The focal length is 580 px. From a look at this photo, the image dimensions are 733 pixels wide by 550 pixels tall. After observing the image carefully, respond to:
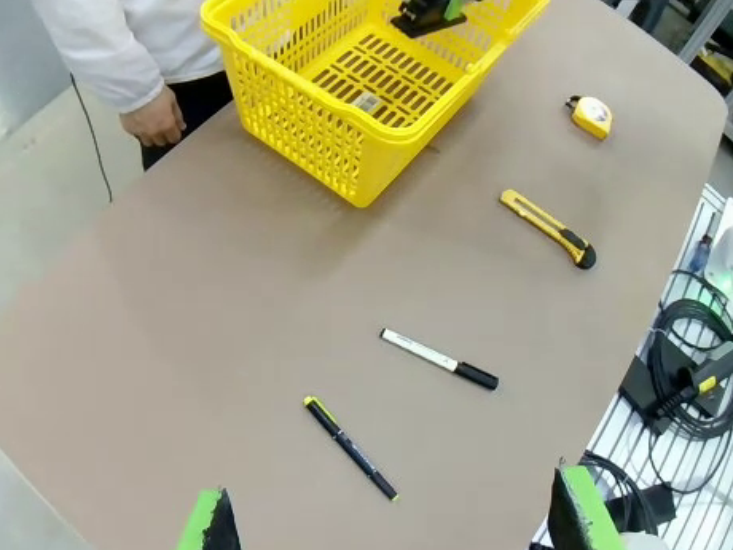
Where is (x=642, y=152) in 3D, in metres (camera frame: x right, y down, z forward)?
(0.424, -0.193, 0.806)

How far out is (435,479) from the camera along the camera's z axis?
0.55 metres

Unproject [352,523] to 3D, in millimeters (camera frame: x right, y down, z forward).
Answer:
(-12, 239, 521)

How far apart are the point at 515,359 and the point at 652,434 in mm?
330

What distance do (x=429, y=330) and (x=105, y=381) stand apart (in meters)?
0.34

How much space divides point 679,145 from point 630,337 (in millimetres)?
384

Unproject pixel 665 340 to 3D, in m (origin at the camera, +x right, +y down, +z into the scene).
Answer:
(0.472, 0.096, 0.825)

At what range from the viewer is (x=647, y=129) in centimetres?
83.3

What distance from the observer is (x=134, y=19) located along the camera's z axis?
652 mm

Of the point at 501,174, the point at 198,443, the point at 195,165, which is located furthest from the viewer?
the point at 501,174

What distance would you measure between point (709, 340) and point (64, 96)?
2021 millimetres

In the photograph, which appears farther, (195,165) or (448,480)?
(195,165)

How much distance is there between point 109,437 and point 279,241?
279 mm

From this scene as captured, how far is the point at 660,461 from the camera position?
0.75 metres

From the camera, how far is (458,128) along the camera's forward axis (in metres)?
0.75

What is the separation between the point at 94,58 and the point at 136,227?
217 mm

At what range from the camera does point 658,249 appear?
0.73 meters

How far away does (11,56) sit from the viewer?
1.81 m

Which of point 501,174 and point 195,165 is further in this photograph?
point 501,174

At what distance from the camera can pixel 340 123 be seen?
52.1 centimetres

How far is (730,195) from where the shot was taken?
2118 mm

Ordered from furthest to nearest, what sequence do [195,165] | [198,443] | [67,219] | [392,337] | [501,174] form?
[67,219] > [501,174] > [195,165] > [392,337] > [198,443]

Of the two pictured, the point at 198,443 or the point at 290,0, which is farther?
the point at 290,0
